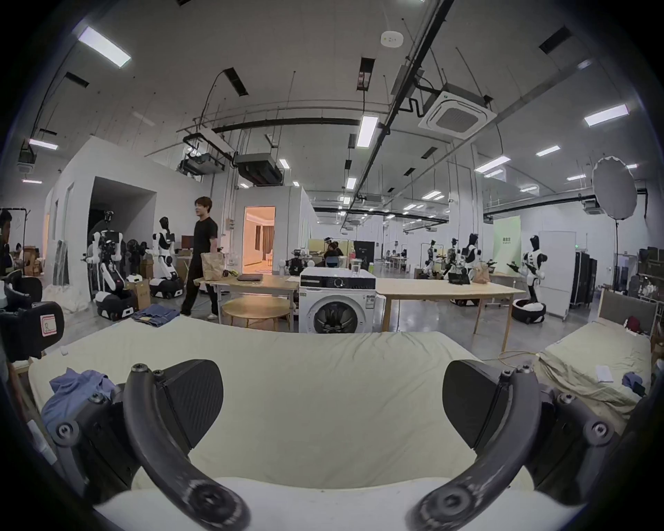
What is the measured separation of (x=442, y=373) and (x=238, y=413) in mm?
755

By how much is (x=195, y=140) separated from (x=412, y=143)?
7084mm

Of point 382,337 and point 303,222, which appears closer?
point 382,337

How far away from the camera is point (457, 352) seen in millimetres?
795

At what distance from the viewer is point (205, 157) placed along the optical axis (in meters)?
4.151

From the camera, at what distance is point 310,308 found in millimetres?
1480

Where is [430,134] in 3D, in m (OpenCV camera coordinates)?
(3.333, -4.443, 5.161)

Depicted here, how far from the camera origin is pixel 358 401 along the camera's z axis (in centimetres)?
52.7

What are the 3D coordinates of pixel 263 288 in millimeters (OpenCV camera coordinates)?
(-562, 189, 1532)

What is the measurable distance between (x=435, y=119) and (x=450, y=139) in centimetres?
425.2

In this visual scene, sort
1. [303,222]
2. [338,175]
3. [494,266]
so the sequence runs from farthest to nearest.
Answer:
[338,175]
[303,222]
[494,266]

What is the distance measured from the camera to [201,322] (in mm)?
1027

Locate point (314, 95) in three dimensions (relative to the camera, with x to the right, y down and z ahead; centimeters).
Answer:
(-38.4, -365.3, 318.7)

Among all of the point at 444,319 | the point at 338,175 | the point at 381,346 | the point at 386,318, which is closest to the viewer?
the point at 381,346

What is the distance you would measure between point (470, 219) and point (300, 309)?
6490mm

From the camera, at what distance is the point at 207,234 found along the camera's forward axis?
219.1 cm

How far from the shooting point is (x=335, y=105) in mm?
3375

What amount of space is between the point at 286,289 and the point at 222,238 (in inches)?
206.69

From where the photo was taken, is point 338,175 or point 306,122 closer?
point 306,122

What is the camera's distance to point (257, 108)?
3.475 m

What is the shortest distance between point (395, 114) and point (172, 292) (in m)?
5.311

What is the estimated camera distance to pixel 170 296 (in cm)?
283.3
